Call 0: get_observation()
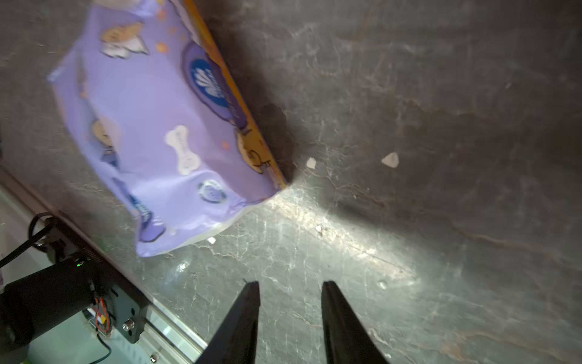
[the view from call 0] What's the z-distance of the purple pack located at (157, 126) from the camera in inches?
roughly 3.9 in
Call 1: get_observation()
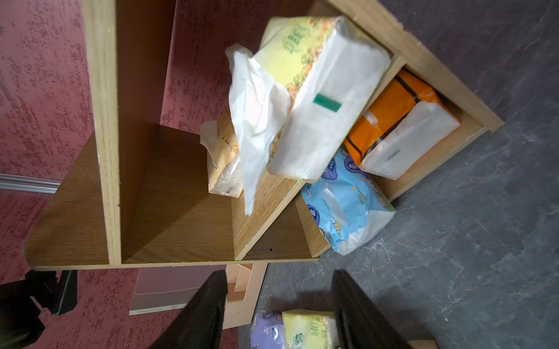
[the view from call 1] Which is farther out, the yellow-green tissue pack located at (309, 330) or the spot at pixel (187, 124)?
the spot at pixel (187, 124)
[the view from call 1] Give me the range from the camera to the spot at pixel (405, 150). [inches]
roughly 8.4 in
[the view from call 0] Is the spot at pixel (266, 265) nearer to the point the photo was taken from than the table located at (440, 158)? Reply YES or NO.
NO
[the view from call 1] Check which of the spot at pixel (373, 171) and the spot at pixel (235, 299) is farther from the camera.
the spot at pixel (235, 299)
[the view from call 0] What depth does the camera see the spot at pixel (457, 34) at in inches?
roughly 3.9 in
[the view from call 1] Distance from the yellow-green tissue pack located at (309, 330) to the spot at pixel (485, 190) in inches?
roughly 11.3 in
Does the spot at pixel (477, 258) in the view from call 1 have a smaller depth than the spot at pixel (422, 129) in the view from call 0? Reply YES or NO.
NO
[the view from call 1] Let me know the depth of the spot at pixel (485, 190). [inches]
roughly 7.9 in
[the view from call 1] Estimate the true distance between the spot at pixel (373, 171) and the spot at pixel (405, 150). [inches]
roughly 1.5 in
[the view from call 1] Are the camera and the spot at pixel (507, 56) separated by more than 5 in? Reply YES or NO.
YES
